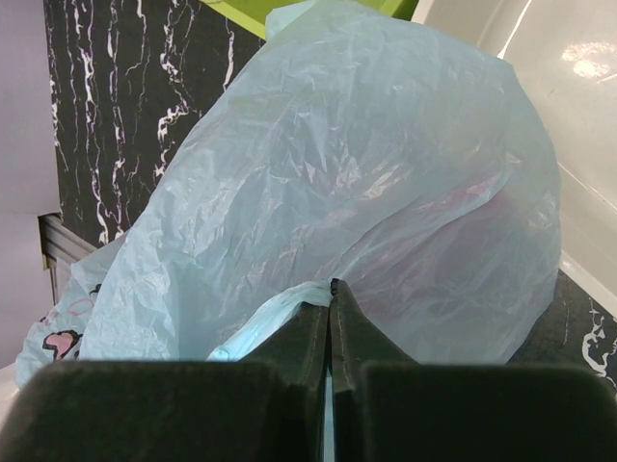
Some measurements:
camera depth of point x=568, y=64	9.6 inches
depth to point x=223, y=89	16.4 inches
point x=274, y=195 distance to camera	5.9 inches
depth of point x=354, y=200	5.9 inches
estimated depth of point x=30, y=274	28.5 inches
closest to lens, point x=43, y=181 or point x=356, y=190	point x=356, y=190
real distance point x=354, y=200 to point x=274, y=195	1.1 inches
